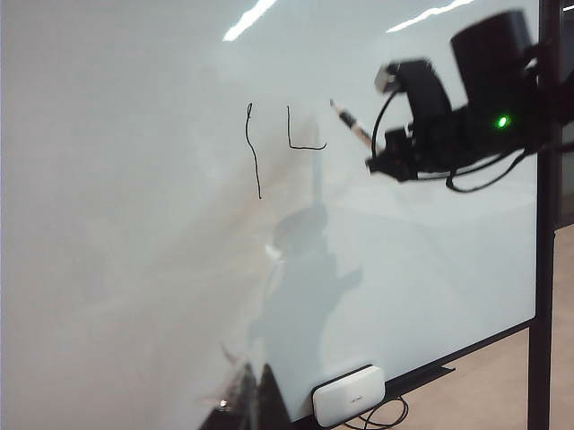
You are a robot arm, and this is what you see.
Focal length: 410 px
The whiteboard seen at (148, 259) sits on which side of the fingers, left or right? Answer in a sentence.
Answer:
From the hand's current position, the whiteboard seen at (148, 259) is to the left.
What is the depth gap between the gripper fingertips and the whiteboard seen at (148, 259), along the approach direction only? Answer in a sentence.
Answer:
The approach depth from the fingertips to the whiteboard seen at (148, 259) is about 35.3 cm.
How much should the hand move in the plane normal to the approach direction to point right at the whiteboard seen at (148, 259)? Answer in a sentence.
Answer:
The in-plane displacement from the gripper axis to the whiteboard seen at (148, 259) amounts to 17.6 cm left and 21.4 cm down.
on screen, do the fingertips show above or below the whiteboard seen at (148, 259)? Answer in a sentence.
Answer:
In the image, the fingertips are below the whiteboard seen at (148, 259).
